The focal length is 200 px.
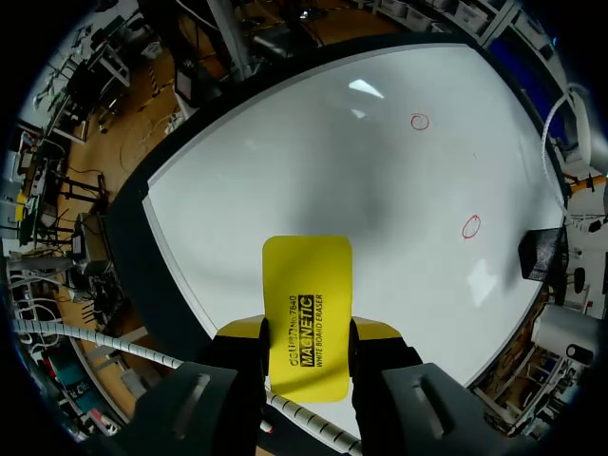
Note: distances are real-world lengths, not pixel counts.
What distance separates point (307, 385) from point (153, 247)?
10.25 inches

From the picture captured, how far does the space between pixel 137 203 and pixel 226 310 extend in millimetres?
217

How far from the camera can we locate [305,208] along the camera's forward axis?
8.40 inches

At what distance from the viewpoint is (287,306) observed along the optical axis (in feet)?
0.306

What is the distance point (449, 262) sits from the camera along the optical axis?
0.205 m

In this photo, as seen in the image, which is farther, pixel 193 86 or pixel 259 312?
pixel 193 86

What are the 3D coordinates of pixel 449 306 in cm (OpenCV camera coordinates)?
(18.5, 9.7, 20.2)

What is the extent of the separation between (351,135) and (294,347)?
0.734 ft

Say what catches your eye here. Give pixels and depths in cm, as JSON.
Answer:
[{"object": "whiteboard", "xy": [314, 162], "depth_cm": 21.6}, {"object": "yellow eraser", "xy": [307, 285], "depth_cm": 9.5}]

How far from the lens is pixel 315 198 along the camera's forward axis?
214 mm

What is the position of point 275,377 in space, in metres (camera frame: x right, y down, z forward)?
(-0.018, 0.079, 0.087)

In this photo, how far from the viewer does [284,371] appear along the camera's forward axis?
87 mm

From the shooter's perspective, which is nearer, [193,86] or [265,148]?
[265,148]

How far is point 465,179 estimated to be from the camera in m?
0.210

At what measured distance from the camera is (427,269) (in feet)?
0.676

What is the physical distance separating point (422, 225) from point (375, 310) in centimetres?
11.2

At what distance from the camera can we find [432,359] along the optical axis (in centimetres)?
19.8
